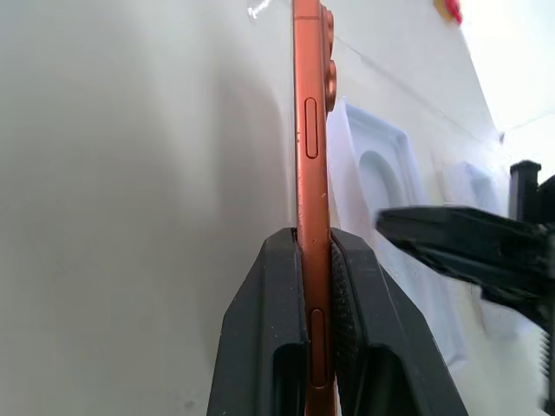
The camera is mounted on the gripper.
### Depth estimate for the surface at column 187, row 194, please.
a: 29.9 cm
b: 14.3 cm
b

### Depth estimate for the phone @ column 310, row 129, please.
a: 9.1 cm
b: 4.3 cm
a

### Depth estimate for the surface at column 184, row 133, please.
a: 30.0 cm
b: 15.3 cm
b

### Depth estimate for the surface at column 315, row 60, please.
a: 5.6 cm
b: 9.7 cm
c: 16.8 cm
b

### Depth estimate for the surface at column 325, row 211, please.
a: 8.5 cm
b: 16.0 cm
a

